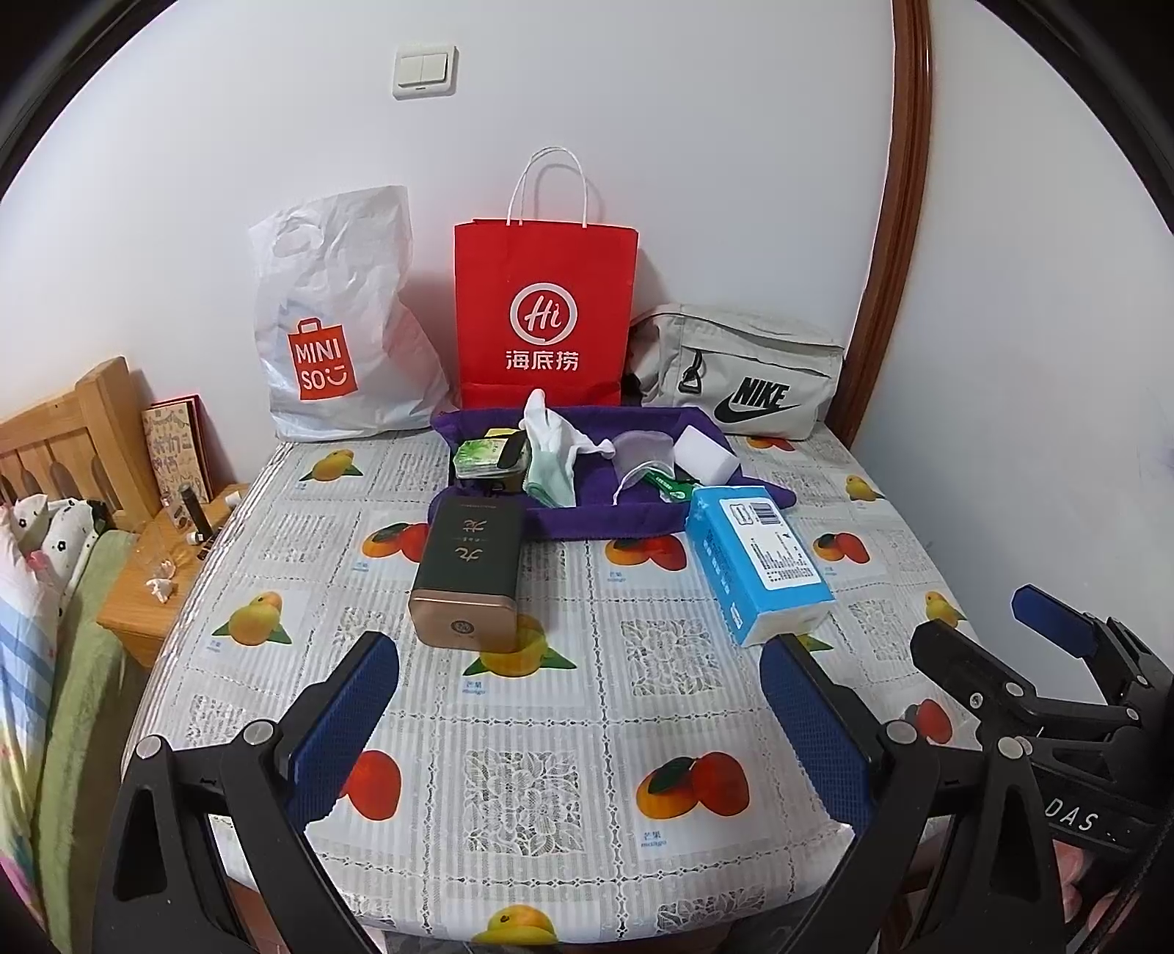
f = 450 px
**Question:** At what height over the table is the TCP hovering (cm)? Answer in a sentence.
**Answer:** I'd estimate 20.6cm.

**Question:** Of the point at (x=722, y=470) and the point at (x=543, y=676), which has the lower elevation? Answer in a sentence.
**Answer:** It's the point at (x=543, y=676).

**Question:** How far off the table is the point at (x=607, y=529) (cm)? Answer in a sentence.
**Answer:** It's 1.6cm up.

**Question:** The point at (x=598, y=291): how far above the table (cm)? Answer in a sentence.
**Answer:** It's 19.2cm up.

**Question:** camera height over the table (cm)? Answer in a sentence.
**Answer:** It's 31.7cm up.

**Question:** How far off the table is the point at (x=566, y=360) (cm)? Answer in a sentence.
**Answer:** It's 9.4cm up.

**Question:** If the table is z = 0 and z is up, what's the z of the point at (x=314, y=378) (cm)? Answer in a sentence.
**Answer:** Its height is 11.0cm.

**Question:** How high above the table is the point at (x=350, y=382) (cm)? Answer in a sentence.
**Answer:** It's 10.0cm up.

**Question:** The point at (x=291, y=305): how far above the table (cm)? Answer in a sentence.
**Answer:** It's 20.6cm up.

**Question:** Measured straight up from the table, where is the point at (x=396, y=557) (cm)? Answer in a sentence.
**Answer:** It's 0.0cm up.

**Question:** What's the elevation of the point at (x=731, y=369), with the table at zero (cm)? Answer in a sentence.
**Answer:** Its height is 10.6cm.

